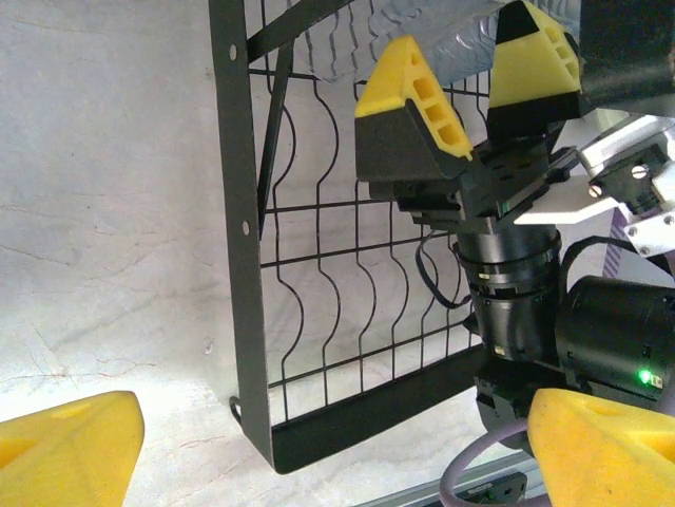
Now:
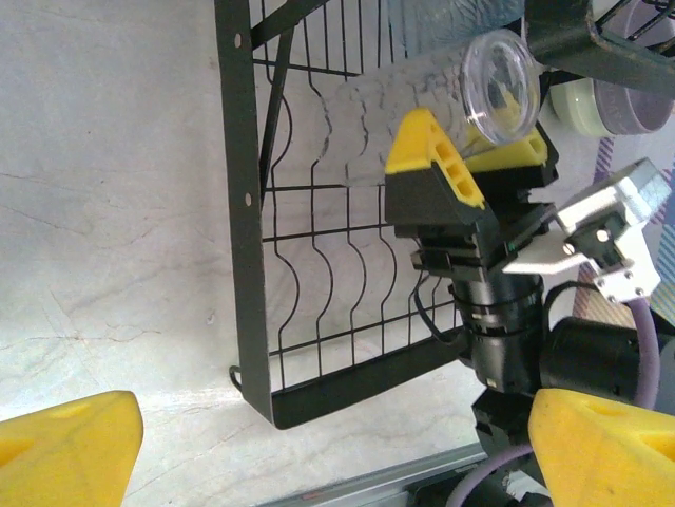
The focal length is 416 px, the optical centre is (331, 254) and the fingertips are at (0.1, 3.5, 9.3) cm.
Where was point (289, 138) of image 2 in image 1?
[293, 153]
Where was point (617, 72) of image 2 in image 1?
out of view
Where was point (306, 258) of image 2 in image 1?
[311, 281]
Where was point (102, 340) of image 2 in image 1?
[92, 376]
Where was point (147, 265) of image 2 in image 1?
[139, 294]
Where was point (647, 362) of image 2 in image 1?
out of view
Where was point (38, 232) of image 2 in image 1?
[18, 265]
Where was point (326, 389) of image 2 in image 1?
[333, 420]
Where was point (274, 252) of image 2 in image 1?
[276, 278]
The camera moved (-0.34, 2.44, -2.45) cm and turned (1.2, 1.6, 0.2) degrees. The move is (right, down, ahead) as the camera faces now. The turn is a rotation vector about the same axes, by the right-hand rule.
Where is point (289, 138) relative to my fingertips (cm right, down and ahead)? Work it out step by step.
In image 1: (293, 153)
Lens distortion: small
With the camera's turn undone = (293, 153) rotated by (-1.2, -1.6, -0.2) degrees = (281, 162)
Shift in y = 162 - 138 = 24 px
Pixels from centre = 162 - 254 = -92 px
Depth = (focal length × move down - pixels from centre × move ahead) / shift = (416 × 2.44 - (-92) × (-2.45)) / 24 = (1015.04 - 225.4) / 24 = 789.64 / 24 = 32.9 cm
Right of the camera = (x - centre x) × depth / focal length = (289 - 331) × 32.9 / 416 = -3.3 cm
Down from the camera = (y - centre y) × depth / focal length = (138 - 254) × 32.9 / 416 = -9.2 cm
From the fingertips = (right, down, depth) - fingertips = (-3.3, -9.2, 32.9) - (0.1, 3.5, 9.3) = (-3.4, -12.7, 23.6) cm
Between the fingers? no
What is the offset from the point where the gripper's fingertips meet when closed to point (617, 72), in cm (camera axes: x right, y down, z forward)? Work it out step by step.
In image 1: out of view, so can't triangulate
Depth ≈ 12.9 cm
Right of the camera = (x - centre x) × depth / focal length = (617 - 331) × 12.9 / 416 = 8.9 cm
Down from the camera = (y - centre y) × depth / focal length = (72 - 254) × 12.9 / 416 = -5.6 cm
From the fingertips = (right, down, depth) - fingertips = (8.9, -5.6, 12.9) - (0.1, 3.5, 9.3) = (8.8, -9.1, 3.6) cm
Between the fingers? no
